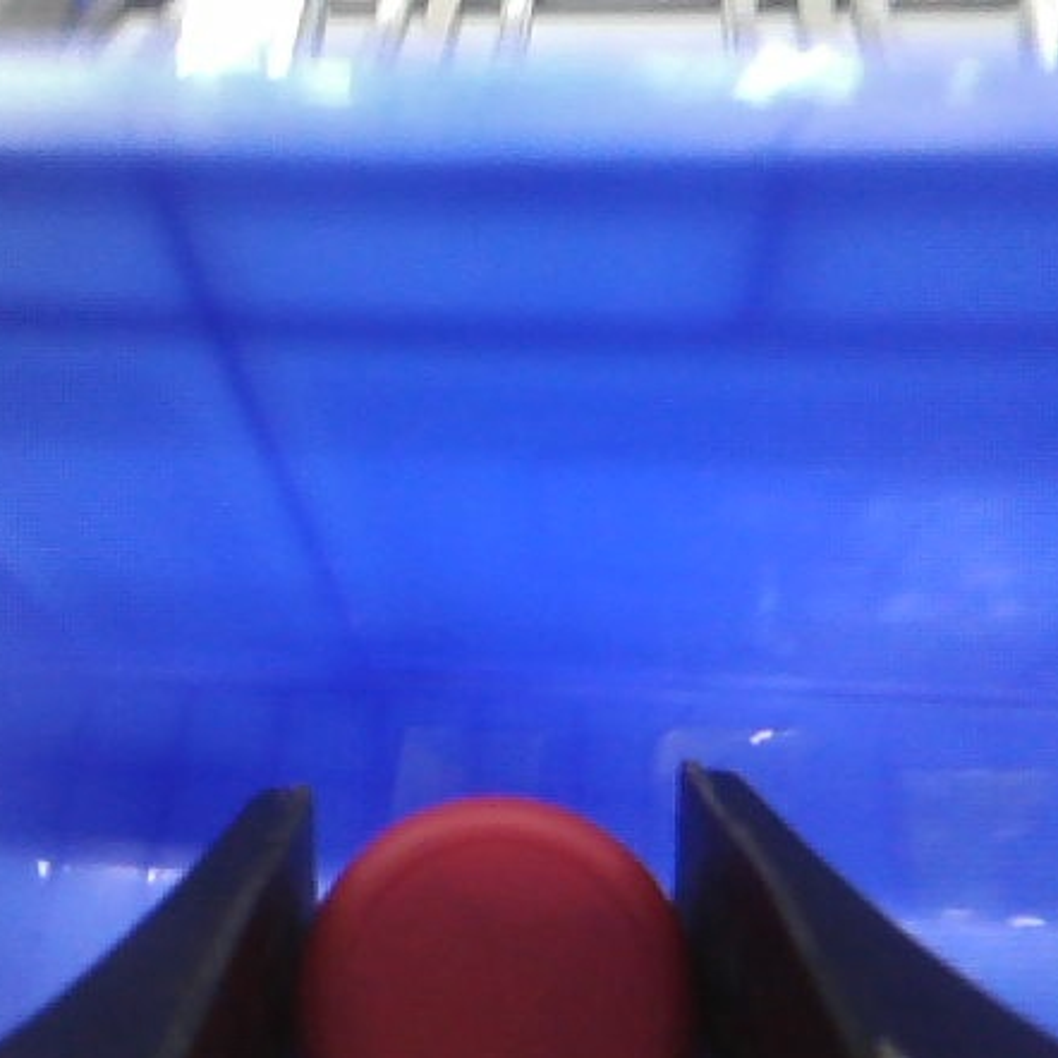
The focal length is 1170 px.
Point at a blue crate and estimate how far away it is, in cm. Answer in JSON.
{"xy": [403, 441], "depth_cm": 16.1}
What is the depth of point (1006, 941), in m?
0.217
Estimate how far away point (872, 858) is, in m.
0.225
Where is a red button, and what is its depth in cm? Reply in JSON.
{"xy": [499, 994], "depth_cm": 9.8}
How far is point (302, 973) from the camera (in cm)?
10.3
